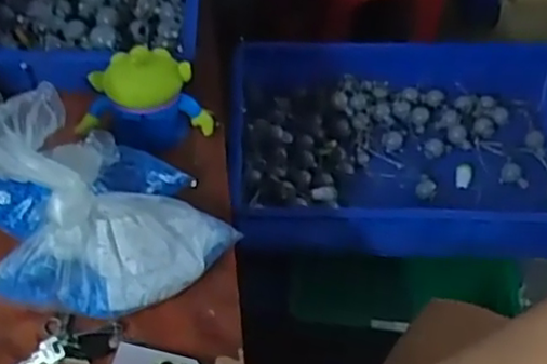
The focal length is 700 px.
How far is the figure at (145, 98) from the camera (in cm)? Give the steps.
Opposite edges: (76, 127), (215, 127)
Physical size ≈ 16.9 cm
Size in the image = 215 − 76 = 139 px
Depth = focal length × physical size ÷ size in the image = 700 × 16.9 ÷ 139 = 85.1 cm
